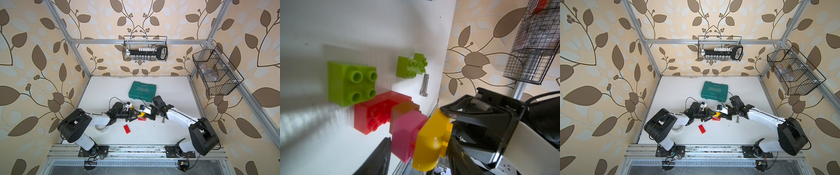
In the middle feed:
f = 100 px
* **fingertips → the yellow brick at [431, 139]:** 0.023 m
